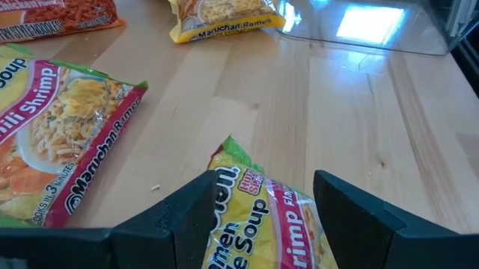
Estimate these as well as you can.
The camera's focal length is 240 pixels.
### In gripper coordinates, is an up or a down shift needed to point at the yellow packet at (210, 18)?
Up.

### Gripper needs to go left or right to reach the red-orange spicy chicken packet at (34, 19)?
Left.

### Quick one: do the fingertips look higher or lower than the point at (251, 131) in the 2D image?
Lower.

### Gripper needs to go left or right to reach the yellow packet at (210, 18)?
Left.

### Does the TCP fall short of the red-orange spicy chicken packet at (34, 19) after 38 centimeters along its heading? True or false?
False.

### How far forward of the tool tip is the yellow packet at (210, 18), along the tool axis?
212 millimeters.

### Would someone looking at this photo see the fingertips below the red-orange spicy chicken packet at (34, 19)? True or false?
True.

